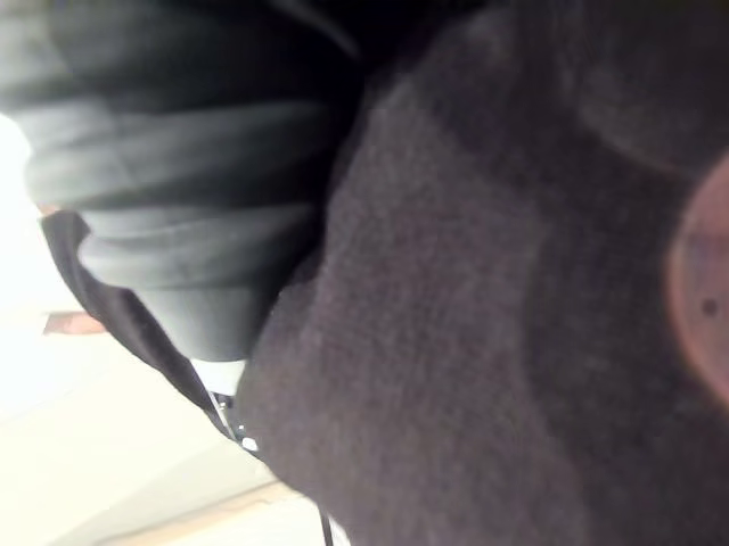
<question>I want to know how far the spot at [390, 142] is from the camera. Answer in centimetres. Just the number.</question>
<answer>4.7</answer>
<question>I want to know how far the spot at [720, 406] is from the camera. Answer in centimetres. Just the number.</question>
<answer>3.3</answer>
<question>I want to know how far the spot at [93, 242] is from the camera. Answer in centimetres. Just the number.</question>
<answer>6.5</answer>
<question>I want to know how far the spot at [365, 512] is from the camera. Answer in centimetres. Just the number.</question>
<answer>6.6</answer>
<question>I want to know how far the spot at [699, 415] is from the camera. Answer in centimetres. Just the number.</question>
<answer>3.4</answer>
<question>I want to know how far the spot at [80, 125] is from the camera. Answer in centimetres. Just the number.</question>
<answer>4.2</answer>
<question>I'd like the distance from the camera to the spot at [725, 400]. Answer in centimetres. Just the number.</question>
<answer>3.5</answer>
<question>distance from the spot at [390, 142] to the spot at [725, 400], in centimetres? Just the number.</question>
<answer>4.8</answer>
